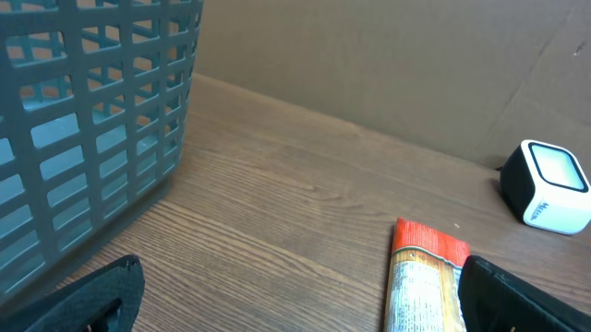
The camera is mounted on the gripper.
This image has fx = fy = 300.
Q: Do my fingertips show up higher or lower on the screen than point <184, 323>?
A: In the 2D image, the fingertips appear higher than point <184, 323>.
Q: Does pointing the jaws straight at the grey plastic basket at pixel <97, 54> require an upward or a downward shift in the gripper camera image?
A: Move the hand up.
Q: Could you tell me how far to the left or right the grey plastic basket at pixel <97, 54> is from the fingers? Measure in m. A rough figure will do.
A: 0.11 m to the left, more or less.
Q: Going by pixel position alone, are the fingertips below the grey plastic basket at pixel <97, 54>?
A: Yes.
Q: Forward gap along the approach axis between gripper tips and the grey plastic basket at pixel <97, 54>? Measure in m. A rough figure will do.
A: It's 0.11 m.
